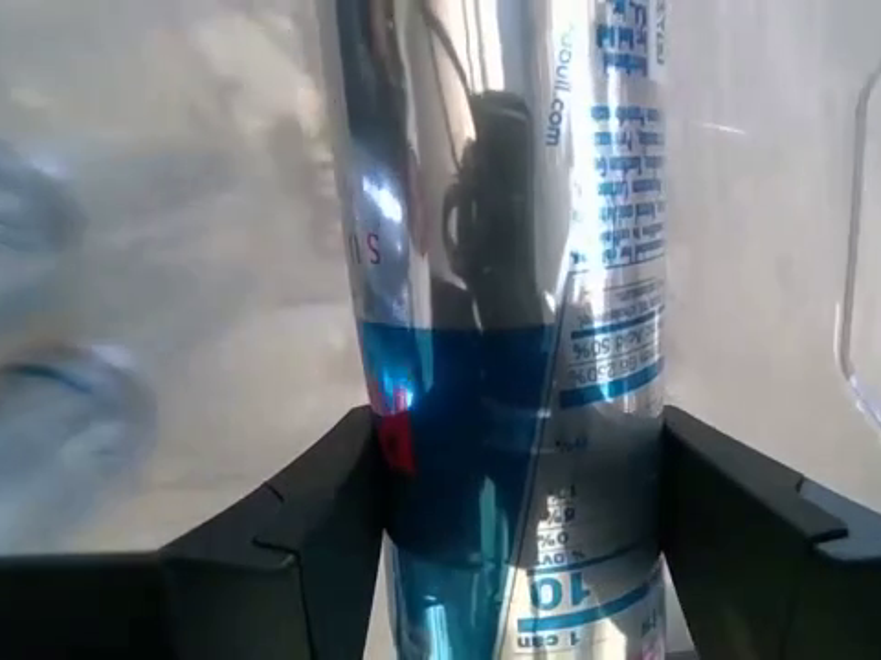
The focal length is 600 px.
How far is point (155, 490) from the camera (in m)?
0.213
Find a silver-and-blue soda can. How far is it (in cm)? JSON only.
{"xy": [501, 143], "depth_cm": 7.1}
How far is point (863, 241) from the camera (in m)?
0.184
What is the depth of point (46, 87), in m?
0.166
